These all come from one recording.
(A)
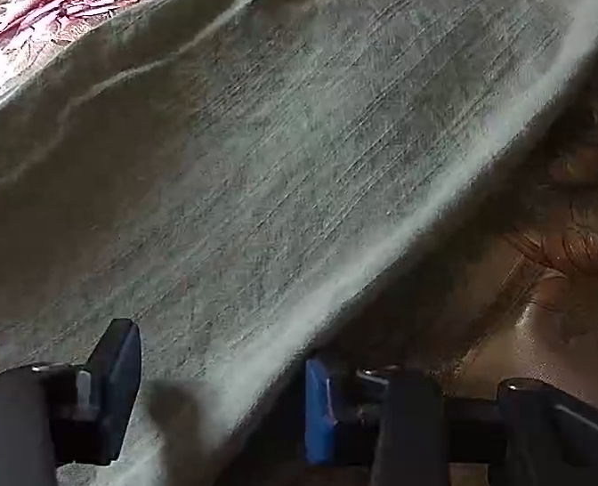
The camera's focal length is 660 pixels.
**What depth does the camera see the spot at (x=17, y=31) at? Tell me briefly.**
Close to 10.9 in.

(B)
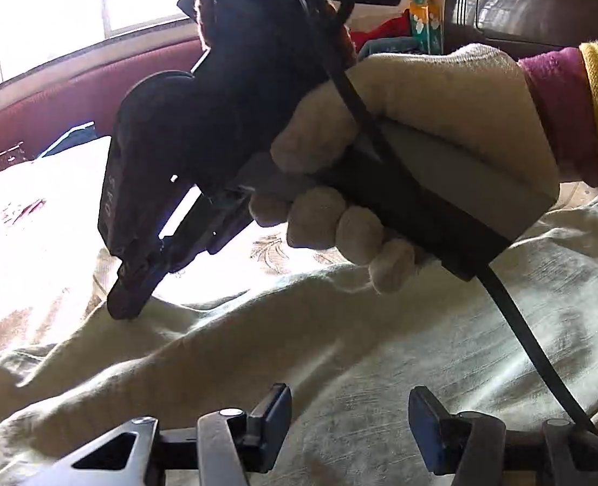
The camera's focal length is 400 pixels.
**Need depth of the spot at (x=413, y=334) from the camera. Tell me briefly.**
Estimated at 8.3 in.

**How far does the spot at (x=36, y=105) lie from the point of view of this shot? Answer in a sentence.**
It's 67.3 in away.

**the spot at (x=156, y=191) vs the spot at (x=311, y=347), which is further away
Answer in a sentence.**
The spot at (x=311, y=347) sits farther back.

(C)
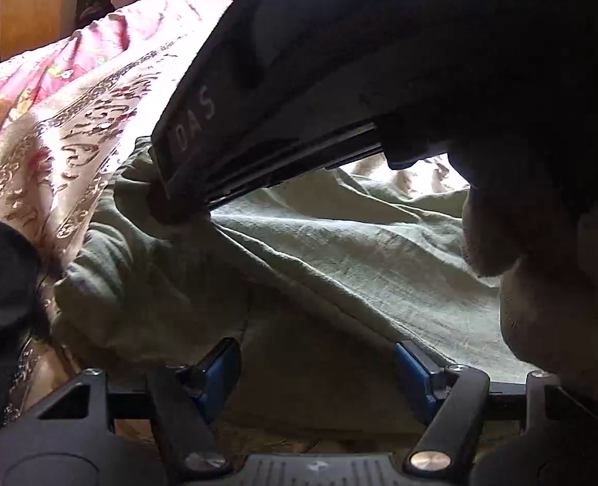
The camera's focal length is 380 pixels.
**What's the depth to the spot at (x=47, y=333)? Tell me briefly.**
Somewhere near 6.7 in.

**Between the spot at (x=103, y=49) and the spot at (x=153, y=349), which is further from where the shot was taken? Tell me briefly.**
The spot at (x=103, y=49).

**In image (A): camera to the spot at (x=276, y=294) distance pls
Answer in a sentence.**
I'd say 6.0 in.

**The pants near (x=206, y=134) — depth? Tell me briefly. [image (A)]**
7.2 in.

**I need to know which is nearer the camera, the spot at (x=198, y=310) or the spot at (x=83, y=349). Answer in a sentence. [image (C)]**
The spot at (x=83, y=349) is nearer the lens.

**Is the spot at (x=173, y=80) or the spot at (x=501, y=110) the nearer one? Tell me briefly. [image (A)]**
The spot at (x=501, y=110), by the look of it.

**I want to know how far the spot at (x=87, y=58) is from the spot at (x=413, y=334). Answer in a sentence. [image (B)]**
That's roughly 90.4 in.

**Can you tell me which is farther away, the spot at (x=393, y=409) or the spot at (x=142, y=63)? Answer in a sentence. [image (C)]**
The spot at (x=142, y=63), it's more distant.

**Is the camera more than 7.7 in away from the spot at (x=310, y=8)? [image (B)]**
No

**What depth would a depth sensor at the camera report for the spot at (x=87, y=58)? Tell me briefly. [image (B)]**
Estimated at 71.6 in.

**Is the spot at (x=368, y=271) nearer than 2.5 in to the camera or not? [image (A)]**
No

